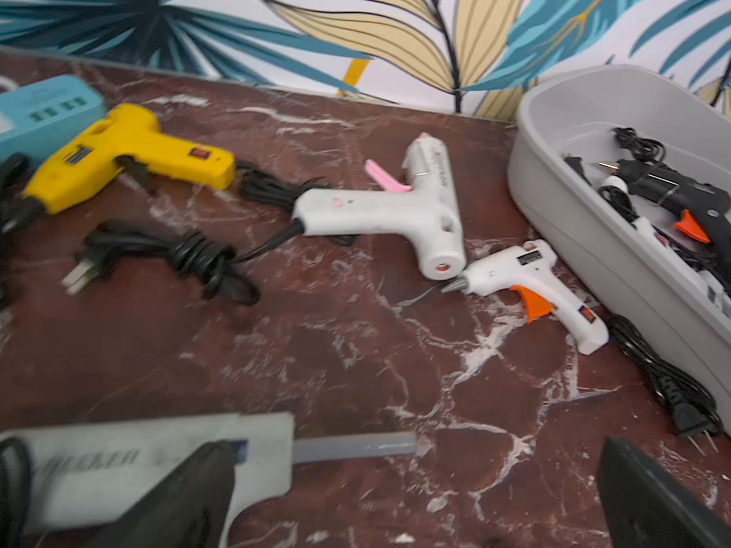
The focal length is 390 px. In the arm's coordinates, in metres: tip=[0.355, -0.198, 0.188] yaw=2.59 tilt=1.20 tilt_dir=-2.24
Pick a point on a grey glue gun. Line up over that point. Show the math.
Grey glue gun: at (114, 462)
Going straight down, the gripper lands at: (325, 534)
Gap right in the image ≈ -0.110 m
Gap up in the image ≈ 0.022 m
Image right, in the arm's axes = (cos(yaw), sin(yaw)) = (cos(2.59), sin(2.59)) = (-0.852, 0.524)
Image up, in the arm's axes = (-sin(yaw), cos(yaw)) = (-0.524, -0.852)
Move = gap right × image right + gap up × image up = -0.110 × (-0.852, 0.524) + 0.022 × (-0.524, -0.852) = (0.082, -0.076) m
Target = tip + move = (0.355, -0.198) + (0.082, -0.076) = (0.437, -0.274) m
Distance to move = √(0.082² + (-0.076)²) = 0.112 m
Lined up already (within 0.02 m)? 0.112 ≥ 0.02, so no
